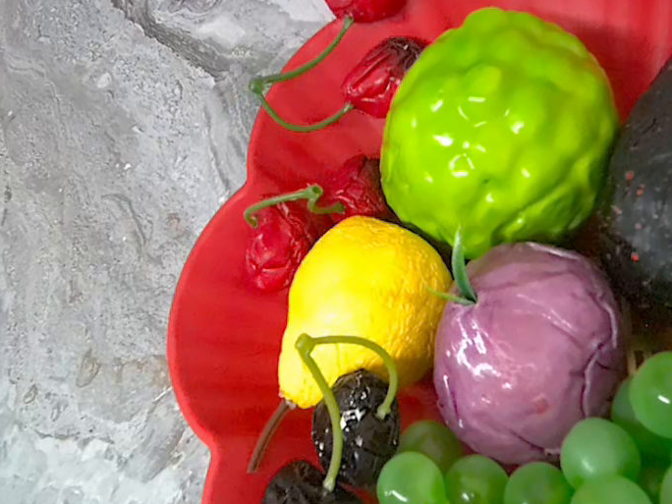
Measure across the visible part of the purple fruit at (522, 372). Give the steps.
True size ≈ 5.4 cm
Edges: (491, 456), (568, 251)
Apparent size = √((568 - 491)² + (456 - 251)²) = 219 px
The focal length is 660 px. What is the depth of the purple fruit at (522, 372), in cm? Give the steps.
Distance = focal length · true size / apparent size = 660 · 5.4 / 219 = 16.3 cm
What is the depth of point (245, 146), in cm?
31.3
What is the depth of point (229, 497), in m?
0.190
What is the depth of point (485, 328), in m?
0.169
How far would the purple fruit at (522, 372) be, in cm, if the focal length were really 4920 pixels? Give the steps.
Distance = focal length · true size / apparent size = 4920 · 5.4 / 219 = 121.3 cm
